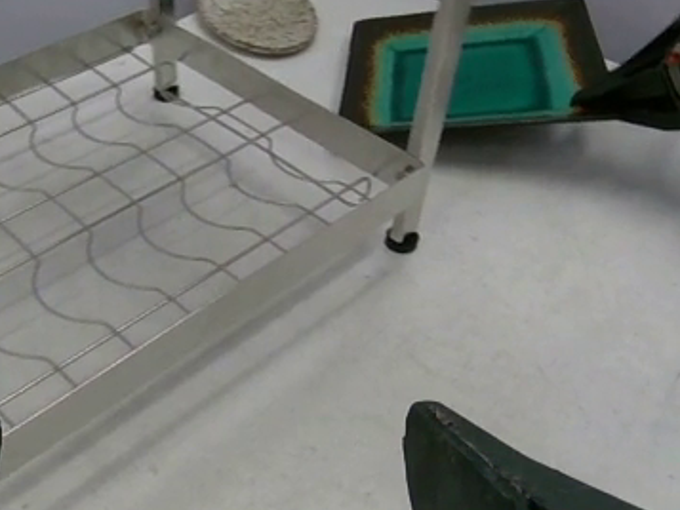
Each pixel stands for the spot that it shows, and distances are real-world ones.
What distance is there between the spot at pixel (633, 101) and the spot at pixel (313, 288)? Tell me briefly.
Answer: Around 11 in, point to point.
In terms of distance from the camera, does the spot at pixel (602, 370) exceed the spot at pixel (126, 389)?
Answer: Yes.
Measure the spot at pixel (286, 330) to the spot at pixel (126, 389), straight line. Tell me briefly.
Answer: Close to 5 in.
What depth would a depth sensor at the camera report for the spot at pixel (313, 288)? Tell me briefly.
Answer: Roughly 20 in from the viewpoint.
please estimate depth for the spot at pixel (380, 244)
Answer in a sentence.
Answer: The depth is 21 in.
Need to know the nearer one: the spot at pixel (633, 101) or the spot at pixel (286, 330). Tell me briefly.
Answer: The spot at pixel (286, 330), it seems.
